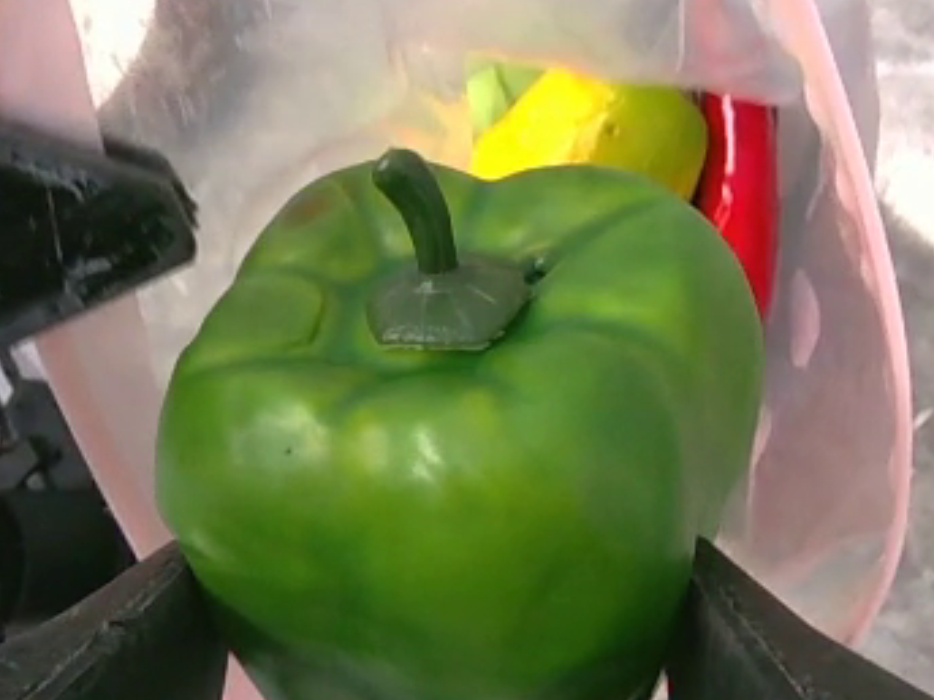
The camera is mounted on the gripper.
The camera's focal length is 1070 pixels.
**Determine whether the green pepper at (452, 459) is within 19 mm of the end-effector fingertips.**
nope

